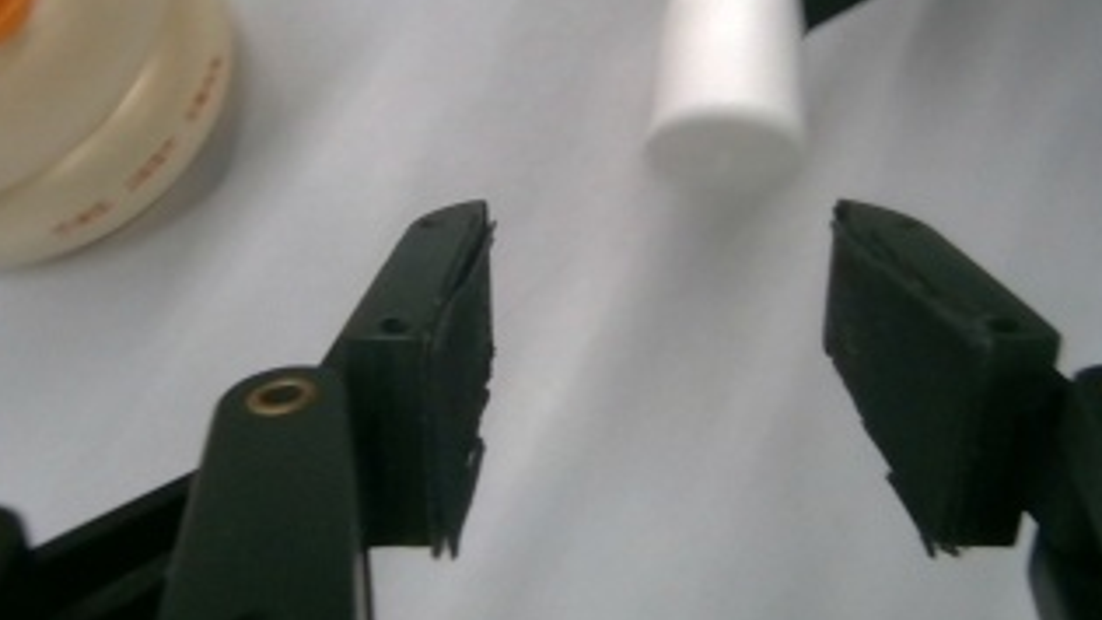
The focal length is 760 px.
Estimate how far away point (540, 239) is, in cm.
19.1
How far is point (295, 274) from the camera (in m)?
0.187
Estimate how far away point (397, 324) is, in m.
0.076
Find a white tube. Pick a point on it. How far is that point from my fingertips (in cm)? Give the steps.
Where the fingertips would meet: at (646, 268), depth ≈ 11.4 cm
White tube: at (725, 134), depth ≈ 12.1 cm
Forward = object depth − fingertip depth = 12.1 − 11.4 = 0.7 cm
Right of the fingertips ≈ 1.3 cm
Down from the fingertips ≈ -2.1 cm
Distance = √(forward² + right² + down²) = √(0.7² + 1.3² + (-2.1)²) = 2.6 cm
